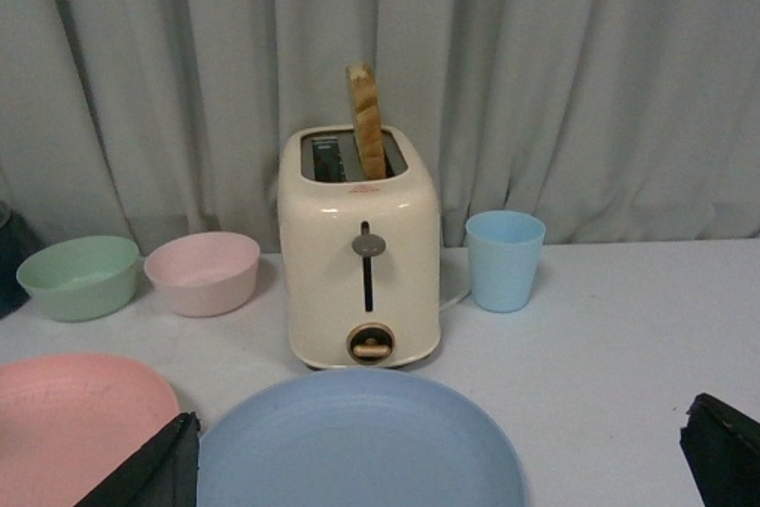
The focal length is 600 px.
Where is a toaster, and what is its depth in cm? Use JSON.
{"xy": [359, 237], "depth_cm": 43.1}
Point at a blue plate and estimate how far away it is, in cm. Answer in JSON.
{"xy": [362, 495], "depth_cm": 39.5}
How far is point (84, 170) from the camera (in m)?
0.625
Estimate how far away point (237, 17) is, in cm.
53.7
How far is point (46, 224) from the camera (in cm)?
65.8
